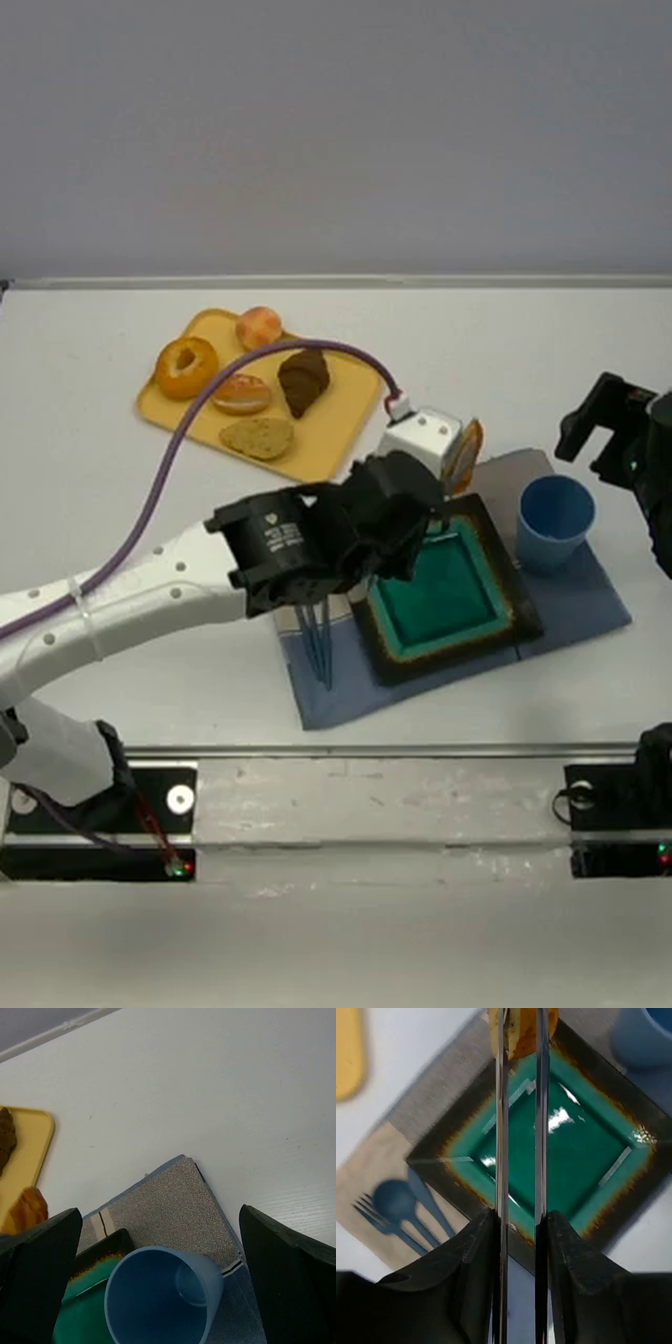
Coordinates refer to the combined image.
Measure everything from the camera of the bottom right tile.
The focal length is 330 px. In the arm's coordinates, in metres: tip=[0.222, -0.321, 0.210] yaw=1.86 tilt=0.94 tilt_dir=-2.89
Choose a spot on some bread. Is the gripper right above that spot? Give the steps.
Bread: pixel (523, 1022)
Going straight down, the gripper lands at: (520, 1205)
Offset right in the picture ≈ 0.001 m
Offset up in the picture ≈ 0.102 m
Picture right, in the arm's axes = (cos(yaw), sin(yaw)) = (cos(1.86), sin(1.86)) = (-0.285, 0.958)
Picture up, in the arm's axes = (-sin(yaw), cos(yaw)) = (-0.958, -0.285)
Move = offset right × picture right + offset up × picture up = 0.001 × (-0.285, 0.958) + 0.102 × (-0.958, -0.285) = (-0.098, -0.028) m
Target = tip + move = (0.222, -0.321) + (-0.098, -0.028) = (0.124, -0.349) m
Distance to move = √((-0.098)² + (-0.028)²) = 0.102 m
Lined up (within 0.02 m)? 0.102 ≥ 0.02, so no
